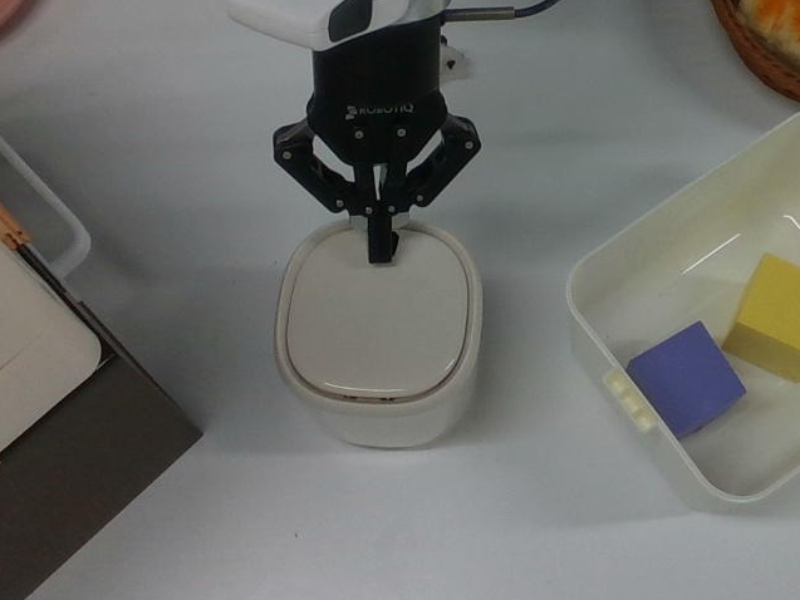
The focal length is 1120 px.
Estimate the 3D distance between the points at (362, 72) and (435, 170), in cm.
9.8
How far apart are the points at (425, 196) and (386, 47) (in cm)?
12.0
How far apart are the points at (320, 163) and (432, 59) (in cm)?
10.7
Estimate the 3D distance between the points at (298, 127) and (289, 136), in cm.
0.8
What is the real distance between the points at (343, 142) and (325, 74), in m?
0.052
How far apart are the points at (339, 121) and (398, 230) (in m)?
0.091
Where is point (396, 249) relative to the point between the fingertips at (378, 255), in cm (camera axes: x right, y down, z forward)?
1.2, -0.5, -0.8
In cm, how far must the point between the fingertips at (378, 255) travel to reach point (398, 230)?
2.7
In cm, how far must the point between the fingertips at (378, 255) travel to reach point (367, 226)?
3.0
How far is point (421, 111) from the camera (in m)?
0.673
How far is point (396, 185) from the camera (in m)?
0.690
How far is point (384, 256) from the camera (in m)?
0.722
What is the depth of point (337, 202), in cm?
69.1
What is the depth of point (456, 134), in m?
0.695
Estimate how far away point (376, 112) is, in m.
0.668
